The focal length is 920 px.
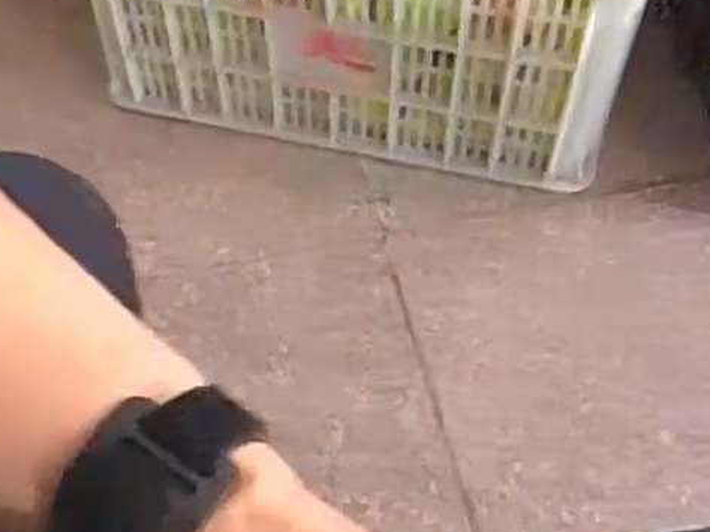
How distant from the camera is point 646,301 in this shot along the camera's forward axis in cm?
85.5

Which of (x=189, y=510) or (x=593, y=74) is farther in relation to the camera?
(x=593, y=74)

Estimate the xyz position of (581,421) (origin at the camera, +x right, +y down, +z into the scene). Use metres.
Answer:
(0.183, 0.123, 0.790)

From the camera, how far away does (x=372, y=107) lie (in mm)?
900

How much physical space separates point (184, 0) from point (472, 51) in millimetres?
278

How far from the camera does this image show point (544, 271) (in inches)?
34.13

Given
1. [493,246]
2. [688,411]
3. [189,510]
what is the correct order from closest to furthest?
1. [189,510]
2. [688,411]
3. [493,246]

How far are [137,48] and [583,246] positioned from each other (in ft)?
1.60

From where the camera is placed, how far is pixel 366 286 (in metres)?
0.86

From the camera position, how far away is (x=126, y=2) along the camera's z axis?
0.87 meters

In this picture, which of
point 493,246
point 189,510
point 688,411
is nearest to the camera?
point 189,510

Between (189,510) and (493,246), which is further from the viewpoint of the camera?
(493,246)

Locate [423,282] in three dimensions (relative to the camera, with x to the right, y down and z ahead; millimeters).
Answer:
(61, 12, 863)

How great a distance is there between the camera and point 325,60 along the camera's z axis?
0.87m

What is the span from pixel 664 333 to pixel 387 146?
310 millimetres

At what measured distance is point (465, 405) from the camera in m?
0.80

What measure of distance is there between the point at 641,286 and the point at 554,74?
8.37 inches

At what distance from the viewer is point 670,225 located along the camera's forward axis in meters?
0.90

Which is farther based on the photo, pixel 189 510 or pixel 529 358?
pixel 529 358

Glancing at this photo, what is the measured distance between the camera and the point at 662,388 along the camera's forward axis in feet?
2.65

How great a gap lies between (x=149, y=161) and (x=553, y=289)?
446 mm

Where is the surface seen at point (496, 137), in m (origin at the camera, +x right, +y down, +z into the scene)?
(0.134, -0.125, 0.879)

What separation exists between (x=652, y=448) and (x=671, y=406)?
44 millimetres
